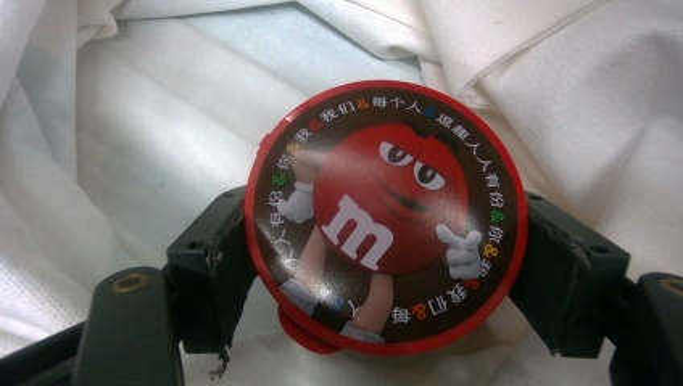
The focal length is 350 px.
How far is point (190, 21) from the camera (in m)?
0.181
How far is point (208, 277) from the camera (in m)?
0.068
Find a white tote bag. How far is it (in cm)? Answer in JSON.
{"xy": [145, 145], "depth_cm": 16.4}
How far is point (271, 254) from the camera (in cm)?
8.0
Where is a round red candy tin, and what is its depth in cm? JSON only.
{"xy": [387, 213], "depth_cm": 8.2}
